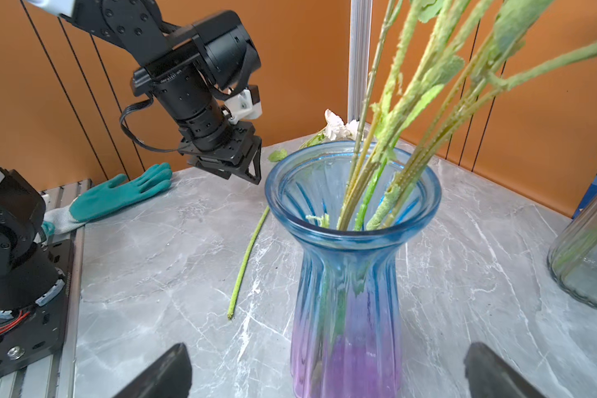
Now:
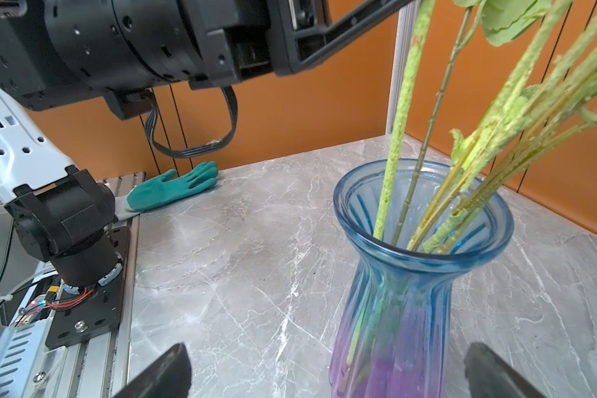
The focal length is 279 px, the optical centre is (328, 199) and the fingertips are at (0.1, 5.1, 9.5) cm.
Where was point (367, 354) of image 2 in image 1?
[320, 340]
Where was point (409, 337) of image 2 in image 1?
[357, 317]
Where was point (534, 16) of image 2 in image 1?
out of view
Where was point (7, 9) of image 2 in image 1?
out of view
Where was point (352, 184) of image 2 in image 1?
[287, 170]
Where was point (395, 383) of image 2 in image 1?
[350, 365]
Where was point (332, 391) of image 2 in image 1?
[293, 384]
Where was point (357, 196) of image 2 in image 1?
[296, 182]
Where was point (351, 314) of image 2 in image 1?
[301, 302]
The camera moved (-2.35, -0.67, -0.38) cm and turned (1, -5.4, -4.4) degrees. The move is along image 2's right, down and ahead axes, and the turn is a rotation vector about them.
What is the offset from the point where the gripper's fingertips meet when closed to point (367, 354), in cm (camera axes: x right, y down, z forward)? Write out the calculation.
Match in image 1: (320, 340)
Lens distortion: small
Without the rotation = (320, 340) rotated by (-1, 5.4, 4.4) degrees = (335, 346)
Shift in x = 335 - 367 = -32 px
Pixels from centre = 335 - 328 = 7 px
Depth = (focal length * move right - pixels from centre * move ahead) / shift = (279 * (-2.35) - 7 * (-0.38)) / (-32) = (-655.65 - (-2.66)) / (-32) = -652.99 / (-32) = 20.4 cm
Right of the camera: about 2.9 cm
Down from the camera: about 10.6 cm
Offset = (right, down, depth) - fingertips = (2.9, 10.6, 20.4) - (0.1, 5.1, 9.5) = (2.8, 5.5, 10.9) cm
Between the fingers? no
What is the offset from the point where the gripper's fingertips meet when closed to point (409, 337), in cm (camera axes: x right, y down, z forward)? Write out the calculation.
Match in image 1: (357, 317)
Lens distortion: small
Without the rotation = (357, 317) rotated by (-1, 5.4, 4.4) degrees = (375, 327)
Shift in x = 375 - 409 = -34 px
Pixels from centre = 375 - 328 = 47 px
Depth = (focal length * move right - pixels from centre * move ahead) / shift = (279 * (-2.35) - 47 * (-0.38)) / (-34) = (-655.65 - (-17.86)) / (-34) = -637.79 / (-34) = 18.8 cm
Right of the camera: about 5.5 cm
Down from the camera: about 8.7 cm
Offset = (right, down, depth) - fingertips = (5.5, 8.7, 18.8) - (0.1, 5.1, 9.5) = (5.4, 3.6, 9.3) cm
Between the fingers? no
